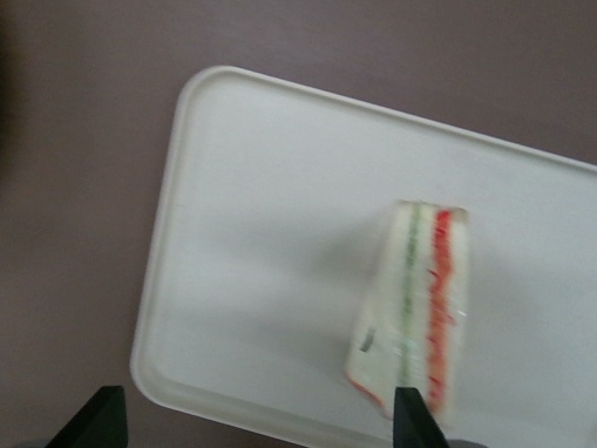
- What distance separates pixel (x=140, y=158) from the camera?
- 33.6 centimetres
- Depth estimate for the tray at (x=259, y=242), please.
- 33.8 centimetres
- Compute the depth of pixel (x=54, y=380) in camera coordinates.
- 37.9 centimetres
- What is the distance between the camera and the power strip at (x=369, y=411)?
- not in this picture
